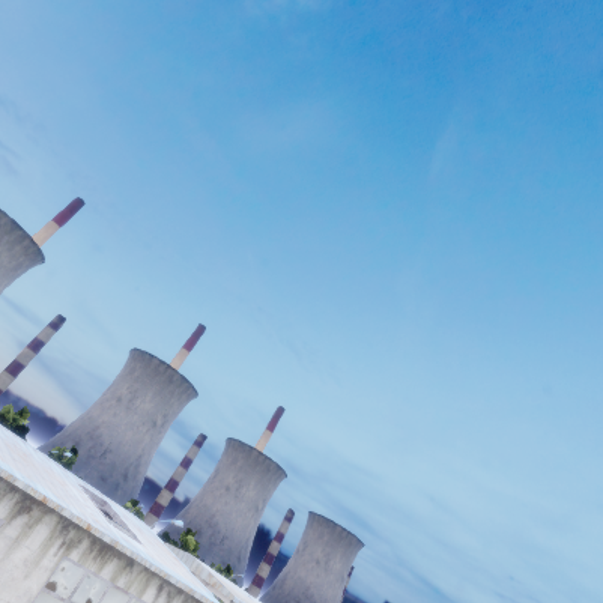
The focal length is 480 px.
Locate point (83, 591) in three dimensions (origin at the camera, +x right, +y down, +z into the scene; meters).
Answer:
(-10.98, 14.24, 24.92)

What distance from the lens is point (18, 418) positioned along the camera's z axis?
5490 centimetres

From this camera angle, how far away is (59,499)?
16.6 m

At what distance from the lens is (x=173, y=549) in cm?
4627

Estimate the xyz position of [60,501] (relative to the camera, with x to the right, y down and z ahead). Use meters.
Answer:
(-8.19, 6.63, 16.56)

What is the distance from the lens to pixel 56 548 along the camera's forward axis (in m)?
16.3

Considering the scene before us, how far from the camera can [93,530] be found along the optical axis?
16.8 metres

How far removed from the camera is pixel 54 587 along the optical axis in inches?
1043

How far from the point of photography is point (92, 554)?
1715 cm

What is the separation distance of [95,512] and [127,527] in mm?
2732

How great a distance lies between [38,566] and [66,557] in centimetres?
91

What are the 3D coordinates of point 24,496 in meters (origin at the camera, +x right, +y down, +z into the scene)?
(-8.90, 6.13, 15.60)

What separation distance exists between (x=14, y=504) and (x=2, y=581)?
7.18ft

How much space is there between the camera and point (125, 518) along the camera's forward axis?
77.6ft

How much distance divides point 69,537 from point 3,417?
135 feet

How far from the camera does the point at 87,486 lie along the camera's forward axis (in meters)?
24.2
